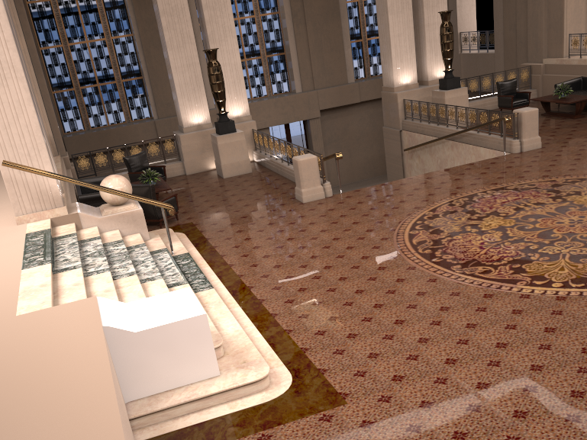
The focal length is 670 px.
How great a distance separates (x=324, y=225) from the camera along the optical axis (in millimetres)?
11222

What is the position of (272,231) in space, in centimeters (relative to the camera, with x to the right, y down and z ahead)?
(-36, 20, 1133)

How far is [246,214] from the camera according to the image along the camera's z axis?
1261 cm

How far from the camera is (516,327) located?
6.76 m

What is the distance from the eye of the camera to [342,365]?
6.53 metres

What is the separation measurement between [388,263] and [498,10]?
50.7 feet

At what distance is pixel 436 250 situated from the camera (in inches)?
366

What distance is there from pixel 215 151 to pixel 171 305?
32.8ft

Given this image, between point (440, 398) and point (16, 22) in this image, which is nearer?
point (440, 398)

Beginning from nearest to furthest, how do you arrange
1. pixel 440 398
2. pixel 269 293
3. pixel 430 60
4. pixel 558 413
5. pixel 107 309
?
pixel 558 413 < pixel 440 398 < pixel 107 309 < pixel 269 293 < pixel 430 60

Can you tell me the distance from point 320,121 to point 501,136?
1178 centimetres

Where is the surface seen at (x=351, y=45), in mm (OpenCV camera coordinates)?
(2141, -6335, 25804)

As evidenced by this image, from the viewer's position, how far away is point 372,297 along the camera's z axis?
8.06 m

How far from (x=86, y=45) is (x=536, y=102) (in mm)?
14157

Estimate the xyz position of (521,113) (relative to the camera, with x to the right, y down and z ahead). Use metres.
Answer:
(4.64, -2.14, 14.00)

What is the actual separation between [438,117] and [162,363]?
1240 cm

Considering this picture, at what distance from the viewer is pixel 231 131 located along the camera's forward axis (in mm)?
16015

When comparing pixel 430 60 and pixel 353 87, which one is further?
pixel 353 87

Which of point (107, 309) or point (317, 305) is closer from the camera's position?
point (107, 309)

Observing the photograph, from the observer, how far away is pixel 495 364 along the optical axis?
6116mm

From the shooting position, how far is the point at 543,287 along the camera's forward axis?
7.60 meters

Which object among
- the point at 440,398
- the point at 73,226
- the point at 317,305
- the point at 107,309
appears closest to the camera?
the point at 440,398

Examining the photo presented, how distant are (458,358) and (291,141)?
63.9 feet
